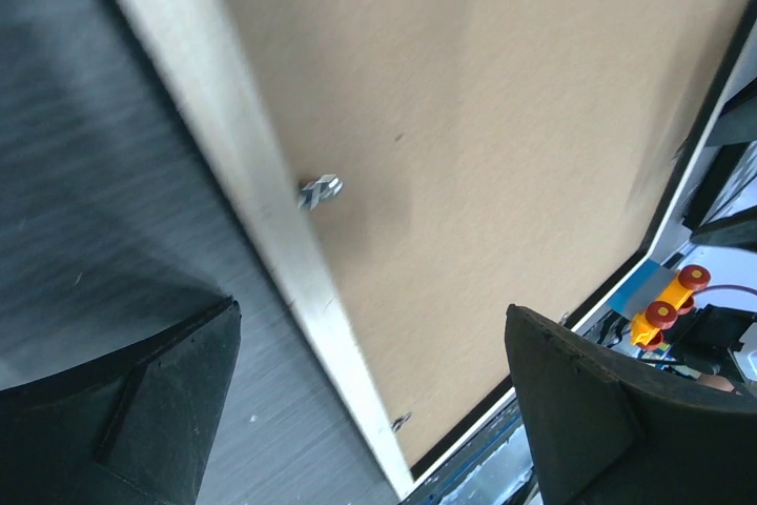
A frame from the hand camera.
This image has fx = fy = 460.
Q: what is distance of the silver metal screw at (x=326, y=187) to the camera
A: Roughly 13.8 centimetres
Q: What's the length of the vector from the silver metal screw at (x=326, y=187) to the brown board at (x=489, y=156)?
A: Roughly 8.2 centimetres
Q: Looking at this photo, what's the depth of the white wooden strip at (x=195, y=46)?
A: Roughly 9.3 centimetres
